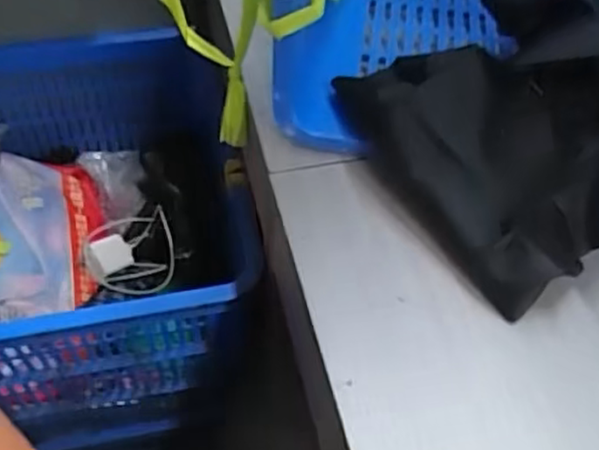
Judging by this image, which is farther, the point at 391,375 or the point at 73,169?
the point at 73,169

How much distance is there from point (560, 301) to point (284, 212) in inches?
8.82

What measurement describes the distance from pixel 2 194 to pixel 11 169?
3.9 cm

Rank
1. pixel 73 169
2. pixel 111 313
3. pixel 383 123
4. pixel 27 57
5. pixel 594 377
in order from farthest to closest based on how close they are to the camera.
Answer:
pixel 73 169 → pixel 27 57 → pixel 111 313 → pixel 383 123 → pixel 594 377

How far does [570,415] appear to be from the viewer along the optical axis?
0.470 metres

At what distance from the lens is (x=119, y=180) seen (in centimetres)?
102.1

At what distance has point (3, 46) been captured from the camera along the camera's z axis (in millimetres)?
849

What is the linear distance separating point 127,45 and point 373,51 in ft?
1.162

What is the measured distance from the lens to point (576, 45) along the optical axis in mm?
561

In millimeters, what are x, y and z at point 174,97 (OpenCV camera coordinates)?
(-167, -170, 923)

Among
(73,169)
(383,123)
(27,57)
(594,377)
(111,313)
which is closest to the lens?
(594,377)

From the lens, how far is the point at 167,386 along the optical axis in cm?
81.5

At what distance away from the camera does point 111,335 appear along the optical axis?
0.716 m

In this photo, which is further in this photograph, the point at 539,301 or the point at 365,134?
the point at 365,134

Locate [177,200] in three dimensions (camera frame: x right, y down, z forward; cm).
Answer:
(-14.9, -3.0, 85.2)

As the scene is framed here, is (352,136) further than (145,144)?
No

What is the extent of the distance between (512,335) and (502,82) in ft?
0.641

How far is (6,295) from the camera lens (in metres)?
0.851

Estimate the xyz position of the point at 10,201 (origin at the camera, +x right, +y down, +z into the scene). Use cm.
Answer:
(-37.6, -3.1, 90.7)

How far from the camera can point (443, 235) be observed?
0.529m

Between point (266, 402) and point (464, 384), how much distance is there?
41.2 centimetres

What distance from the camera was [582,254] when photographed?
503mm

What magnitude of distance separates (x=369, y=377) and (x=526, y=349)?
11.7 cm
